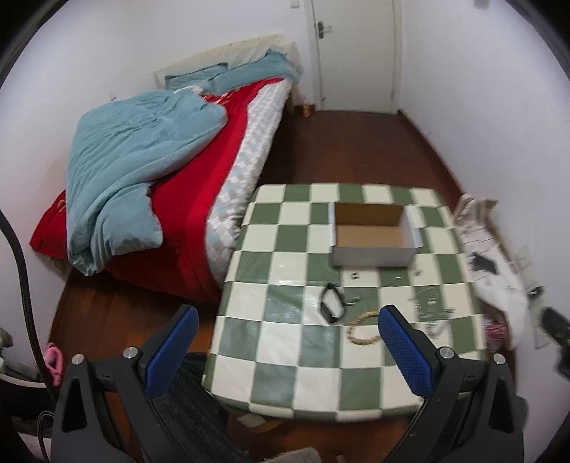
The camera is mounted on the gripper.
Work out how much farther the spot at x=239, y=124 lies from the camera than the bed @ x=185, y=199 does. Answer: 0.303 m
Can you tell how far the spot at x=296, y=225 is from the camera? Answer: 0.537 m
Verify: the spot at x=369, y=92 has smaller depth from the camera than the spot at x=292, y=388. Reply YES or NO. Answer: NO
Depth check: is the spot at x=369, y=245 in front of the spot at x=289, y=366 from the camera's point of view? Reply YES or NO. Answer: NO
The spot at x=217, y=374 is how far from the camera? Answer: 0.343 m
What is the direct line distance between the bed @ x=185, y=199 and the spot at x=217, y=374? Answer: 0.463 m
